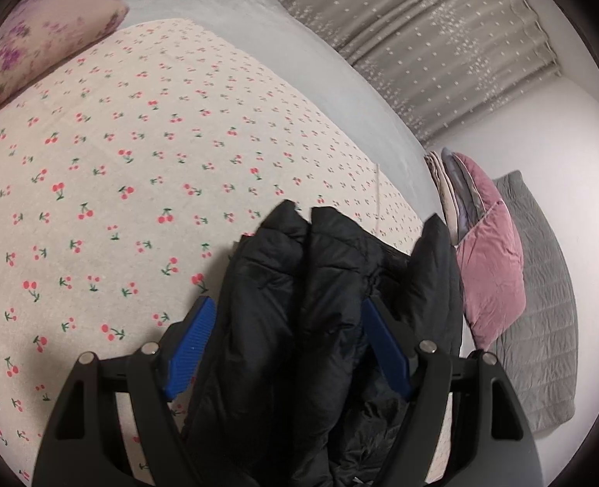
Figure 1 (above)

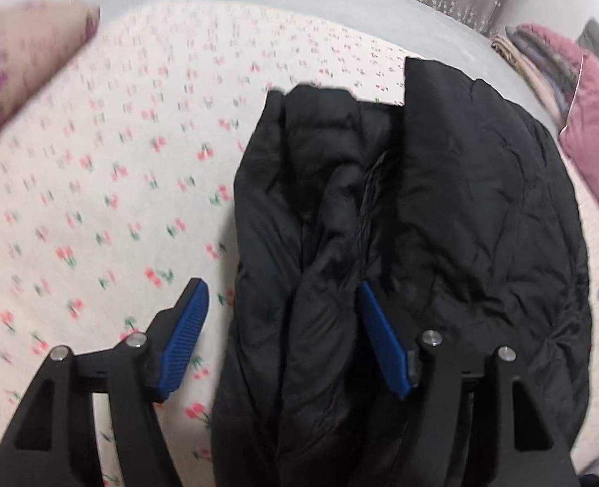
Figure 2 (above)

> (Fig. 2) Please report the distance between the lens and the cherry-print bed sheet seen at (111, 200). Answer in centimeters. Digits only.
16.4
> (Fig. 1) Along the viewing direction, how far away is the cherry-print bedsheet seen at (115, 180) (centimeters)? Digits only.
14.5
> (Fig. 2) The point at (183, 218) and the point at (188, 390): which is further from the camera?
point at (183, 218)
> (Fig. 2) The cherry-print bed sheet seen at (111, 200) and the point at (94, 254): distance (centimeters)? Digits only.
4.2
